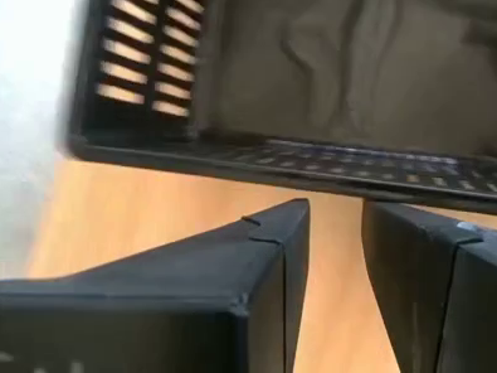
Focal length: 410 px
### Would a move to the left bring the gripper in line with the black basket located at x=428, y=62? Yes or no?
no

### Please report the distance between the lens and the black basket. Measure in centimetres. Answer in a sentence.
That's 19.1 cm.

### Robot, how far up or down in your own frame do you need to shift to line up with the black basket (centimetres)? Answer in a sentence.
Moving 2.8 cm up aligns it.

